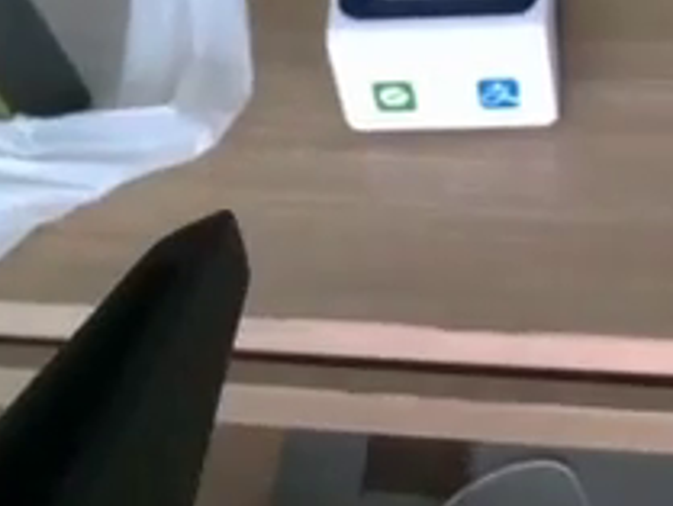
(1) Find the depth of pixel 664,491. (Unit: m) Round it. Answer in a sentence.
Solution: Pixel 664,491 sits about 1.06 m away.
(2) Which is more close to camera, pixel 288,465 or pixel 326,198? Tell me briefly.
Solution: Looks like pixel 326,198.
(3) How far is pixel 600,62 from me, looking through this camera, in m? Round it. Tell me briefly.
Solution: Looks like 0.49 m.
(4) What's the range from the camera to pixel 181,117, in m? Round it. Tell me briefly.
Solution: Looks like 0.45 m.
